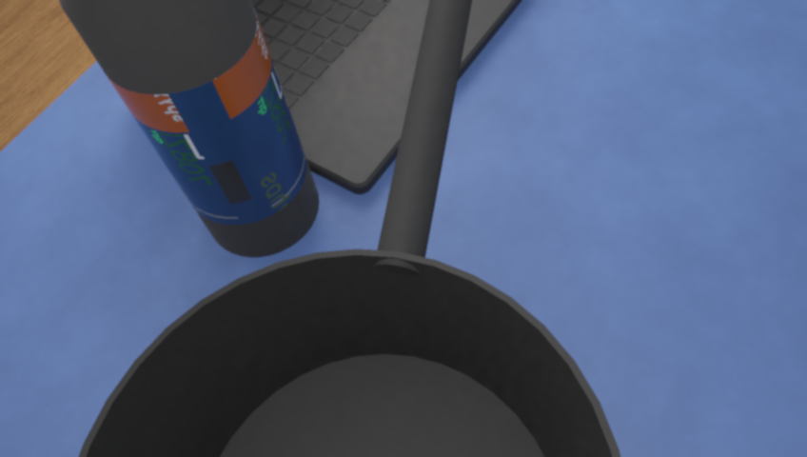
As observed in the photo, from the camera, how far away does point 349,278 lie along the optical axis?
0.293 meters

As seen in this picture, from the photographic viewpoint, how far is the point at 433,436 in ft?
1.123

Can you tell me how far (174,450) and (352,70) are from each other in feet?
0.952

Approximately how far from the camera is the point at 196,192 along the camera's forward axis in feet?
1.172

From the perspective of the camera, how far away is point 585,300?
38.0cm

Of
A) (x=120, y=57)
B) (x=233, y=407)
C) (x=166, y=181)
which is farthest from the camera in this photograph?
(x=166, y=181)

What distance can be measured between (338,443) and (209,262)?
147 millimetres

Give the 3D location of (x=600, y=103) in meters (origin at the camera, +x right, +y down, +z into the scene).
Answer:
(0.140, -0.088, 0.457)

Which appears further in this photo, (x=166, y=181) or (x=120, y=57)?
(x=166, y=181)

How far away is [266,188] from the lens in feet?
1.188

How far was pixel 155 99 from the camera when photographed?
290 mm

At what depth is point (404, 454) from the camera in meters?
0.339

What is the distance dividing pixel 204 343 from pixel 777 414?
0.957 feet

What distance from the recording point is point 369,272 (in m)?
0.288

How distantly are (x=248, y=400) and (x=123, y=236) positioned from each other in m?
0.160

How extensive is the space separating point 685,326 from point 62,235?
1.313 ft

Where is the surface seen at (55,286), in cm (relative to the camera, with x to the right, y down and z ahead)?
(-22.4, 3.7, 41.6)

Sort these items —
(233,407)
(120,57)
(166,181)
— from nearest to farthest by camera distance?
(120,57), (233,407), (166,181)

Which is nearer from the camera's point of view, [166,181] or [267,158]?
[267,158]

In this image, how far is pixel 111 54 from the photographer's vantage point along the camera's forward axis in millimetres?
270

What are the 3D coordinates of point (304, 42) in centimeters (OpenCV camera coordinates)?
(-7.6, -14.3, 49.6)

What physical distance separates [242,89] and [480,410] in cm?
20.6
